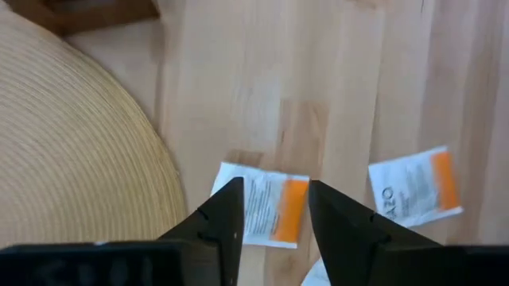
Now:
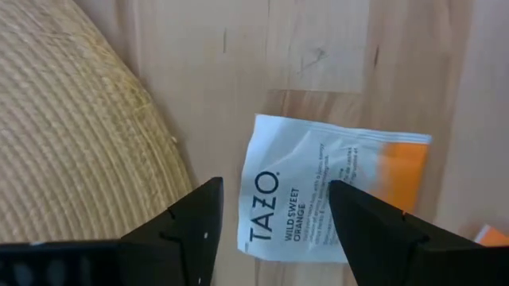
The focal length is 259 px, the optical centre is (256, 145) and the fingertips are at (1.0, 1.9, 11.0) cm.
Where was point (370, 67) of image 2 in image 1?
[279, 141]
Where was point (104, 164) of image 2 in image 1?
[136, 182]
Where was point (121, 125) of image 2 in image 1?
[149, 163]
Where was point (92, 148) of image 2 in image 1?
[131, 174]
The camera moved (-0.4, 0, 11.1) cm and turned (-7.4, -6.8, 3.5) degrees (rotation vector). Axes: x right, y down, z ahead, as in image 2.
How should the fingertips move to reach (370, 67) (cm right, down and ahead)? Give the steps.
Match in image 1: (279, 141)
Lens distortion: small
Corrected for the turn = (279, 141) rotated by (7.4, 6.8, -3.5) degrees = (310, 104)
Parallax in x = 310 − 370 = -60 px
Pixels from centre = 310 − 256 = 54 px
Depth = (focal length × move right − pixels from centre × move ahead) ÷ parallax = (259 × (-0.4) − 54 × 11.1) ÷ (-60) = (-103.6 − 599.4) ÷ (-60) = -703 ÷ (-60) = 11.7 cm
Right of the camera = (x − centre x) × depth ÷ focal length = (370 − 256) × 11.7 ÷ 259 = 5.1 cm
Down from the camera = (y − centre y) × depth ÷ focal length = (67 − 145) × 11.7 ÷ 259 = -3.5 cm
Offset = (right, down, depth) − fingertips = (5.1, -3.5, 11.7) − (1.0, 1.9, 11.0) = (4.1, -5.4, 0.7) cm
Is that point where the fingertips would close? no
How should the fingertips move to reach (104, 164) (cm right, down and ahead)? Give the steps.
Match in image 1: (136, 182)
Lens distortion: small
Corrected for the turn = (136, 182) rotated by (7.4, 6.8, -3.5) degrees = (174, 153)
Parallax in x = 174 − 104 = 70 px
Pixels from centre = 174 − 256 = -82 px
Depth = (focal length × move right − pixels from centre × move ahead) ÷ parallax = (259 × (-0.4) − (-82) × 11.1) ÷ 70 = (-103.6 − (-910.2)) ÷ 70 = 806.6 ÷ 70 = 11.5 cm
Right of the camera = (x − centre x) × depth ÷ focal length = (104 − 256) × 11.5 ÷ 259 = -6.7 cm
Down from the camera = (y − centre y) × depth ÷ focal length = (164 − 145) × 11.5 ÷ 259 = 0.8 cm
Offset = (right, down, depth) − fingertips = (-6.7, 0.8, 11.5) − (1.0, 1.9, 11.0) = (-7.7, -1.1, 0.5) cm
Is that point where the fingertips would close? no
